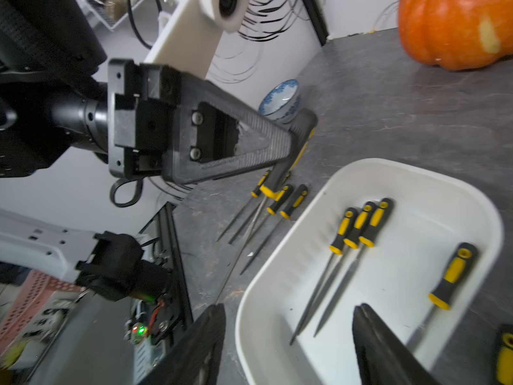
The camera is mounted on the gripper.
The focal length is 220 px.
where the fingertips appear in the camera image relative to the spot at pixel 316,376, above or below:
above
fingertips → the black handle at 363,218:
8 inches
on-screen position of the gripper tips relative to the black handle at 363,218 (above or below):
below
